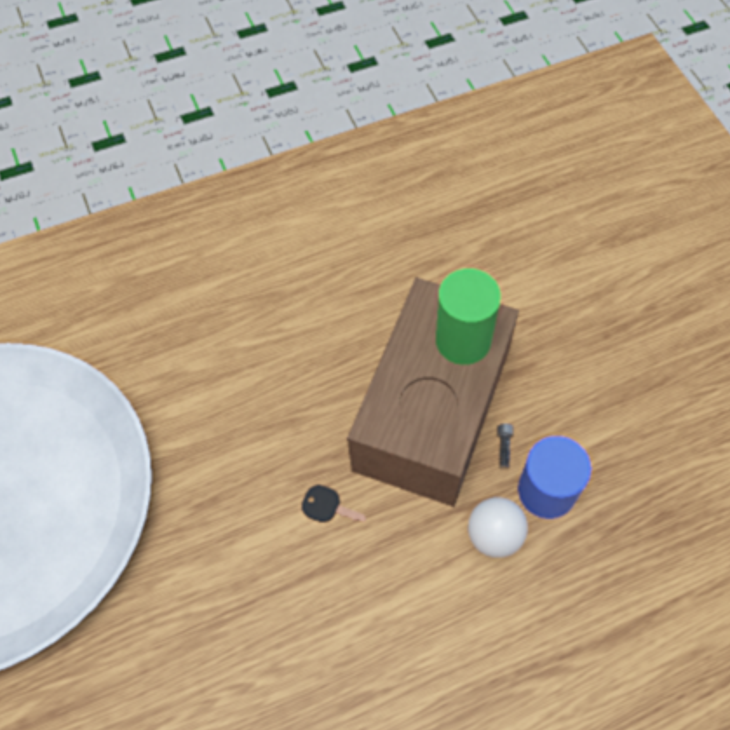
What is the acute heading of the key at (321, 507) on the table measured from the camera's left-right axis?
roughly 23 degrees
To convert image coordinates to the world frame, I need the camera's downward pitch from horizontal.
roughly 63 degrees
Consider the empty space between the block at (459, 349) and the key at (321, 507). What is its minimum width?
roughly 1.8 cm
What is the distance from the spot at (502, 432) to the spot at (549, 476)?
roughly 6.7 cm
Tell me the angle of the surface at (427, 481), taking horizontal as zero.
roughly 90 degrees
